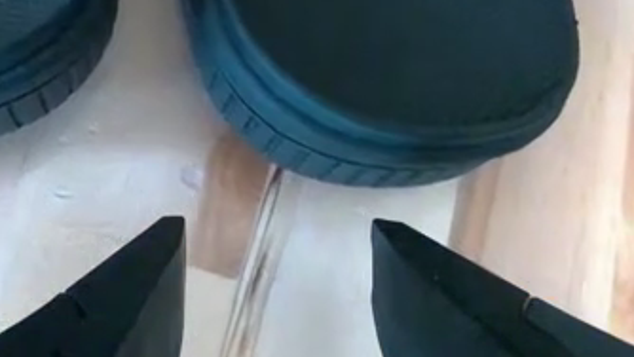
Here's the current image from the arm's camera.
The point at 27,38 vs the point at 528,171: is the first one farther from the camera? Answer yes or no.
No
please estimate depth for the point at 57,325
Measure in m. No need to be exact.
0.06 m
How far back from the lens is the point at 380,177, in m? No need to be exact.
0.12 m
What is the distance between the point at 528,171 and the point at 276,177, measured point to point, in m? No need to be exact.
0.07 m
